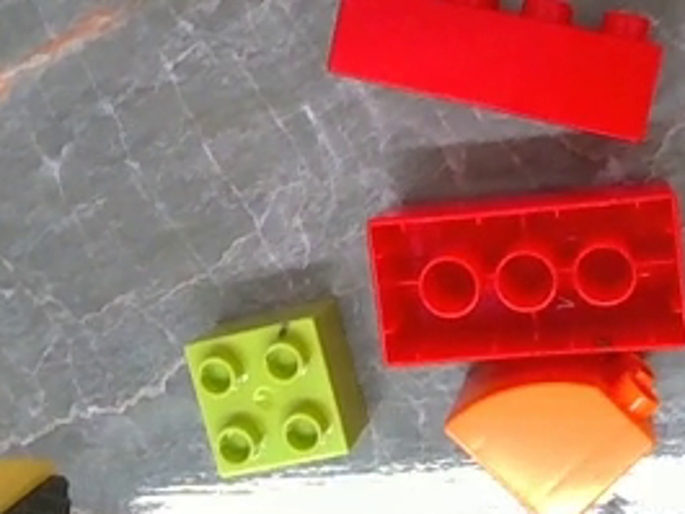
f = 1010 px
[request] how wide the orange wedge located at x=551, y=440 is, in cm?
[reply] Roughly 3.1 centimetres
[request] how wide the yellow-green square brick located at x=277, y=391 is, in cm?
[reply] Roughly 3.5 centimetres
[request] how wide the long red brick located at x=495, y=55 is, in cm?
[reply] Roughly 1.9 centimetres
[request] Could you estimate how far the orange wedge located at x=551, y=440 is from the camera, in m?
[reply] Roughly 0.199 metres
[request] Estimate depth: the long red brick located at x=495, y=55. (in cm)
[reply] Roughly 19.6 centimetres
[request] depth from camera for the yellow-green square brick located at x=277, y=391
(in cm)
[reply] Roughly 22.2 centimetres
